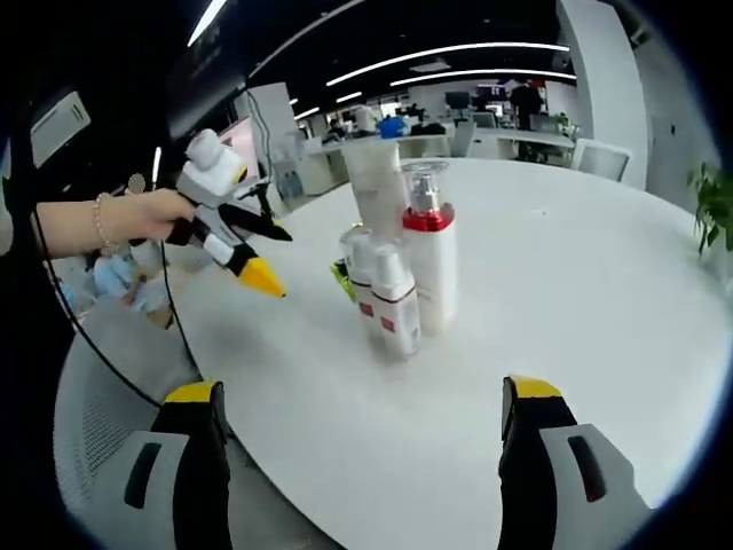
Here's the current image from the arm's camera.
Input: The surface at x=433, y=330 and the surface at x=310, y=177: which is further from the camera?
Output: The surface at x=310, y=177.
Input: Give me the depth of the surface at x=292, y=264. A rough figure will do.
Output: 18 inches.
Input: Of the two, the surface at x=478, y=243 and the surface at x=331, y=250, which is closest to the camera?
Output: The surface at x=478, y=243.
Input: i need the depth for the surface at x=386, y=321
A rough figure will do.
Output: 8 inches.
